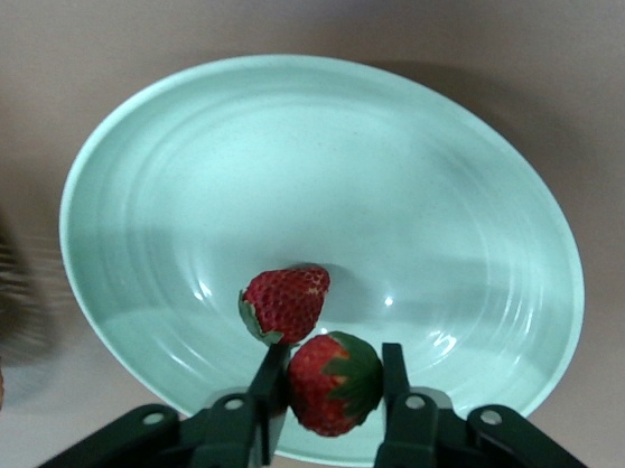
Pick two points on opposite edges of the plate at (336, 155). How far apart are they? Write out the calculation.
Physical span: about 17.9 cm
Edges: (61, 233), (572, 235)
Span in pixels = sqrt((572 - 61)^2 + (235 - 233)^2) = 511 px
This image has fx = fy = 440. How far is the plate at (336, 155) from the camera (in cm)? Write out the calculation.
Distance from the camera = focal length * physical span / span in pixels = 440 * 17.9 / 511 = 15.4 cm
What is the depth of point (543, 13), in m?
0.13
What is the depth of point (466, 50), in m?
0.14
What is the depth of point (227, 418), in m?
0.11
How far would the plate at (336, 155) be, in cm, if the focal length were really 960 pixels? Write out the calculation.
Distance from the camera = focal length * physical span / span in pixels = 960 * 17.9 / 511 = 33.6 cm
